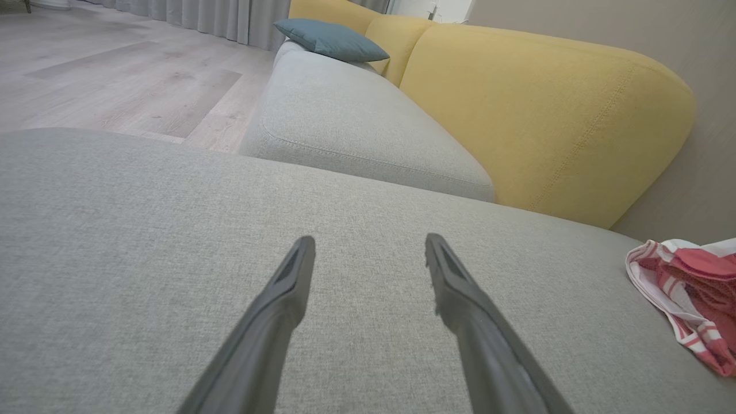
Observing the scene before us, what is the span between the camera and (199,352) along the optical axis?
0.449 feet

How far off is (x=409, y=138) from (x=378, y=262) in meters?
0.457

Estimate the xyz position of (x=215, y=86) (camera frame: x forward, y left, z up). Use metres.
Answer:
(1.607, 0.882, 0.773)

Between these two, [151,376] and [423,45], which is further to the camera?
[423,45]

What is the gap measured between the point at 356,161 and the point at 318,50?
1123 mm

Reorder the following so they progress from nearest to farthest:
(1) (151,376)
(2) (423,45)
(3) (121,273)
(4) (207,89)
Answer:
(1) (151,376) < (3) (121,273) < (2) (423,45) < (4) (207,89)

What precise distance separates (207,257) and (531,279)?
27.9 cm

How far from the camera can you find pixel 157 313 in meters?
0.146

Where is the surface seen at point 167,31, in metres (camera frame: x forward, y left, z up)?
(2.451, 1.821, 1.708)

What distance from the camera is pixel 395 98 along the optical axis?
3.236 feet

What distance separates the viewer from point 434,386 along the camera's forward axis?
158 millimetres

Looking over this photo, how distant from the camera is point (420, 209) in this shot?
0.334 m

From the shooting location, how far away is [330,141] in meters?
0.524

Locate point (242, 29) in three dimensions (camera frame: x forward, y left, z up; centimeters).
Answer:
(296.8, 134.8, 205.9)

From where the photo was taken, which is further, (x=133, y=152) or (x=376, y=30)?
(x=376, y=30)

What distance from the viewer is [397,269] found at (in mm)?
227

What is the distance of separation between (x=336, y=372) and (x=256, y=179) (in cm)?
21.0

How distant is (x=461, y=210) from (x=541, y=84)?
492 mm

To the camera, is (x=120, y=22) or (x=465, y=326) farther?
(x=120, y=22)

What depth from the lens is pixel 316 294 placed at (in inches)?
7.28

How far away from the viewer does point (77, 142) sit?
26.1cm

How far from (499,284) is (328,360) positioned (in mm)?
171

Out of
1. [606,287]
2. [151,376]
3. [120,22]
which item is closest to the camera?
[151,376]
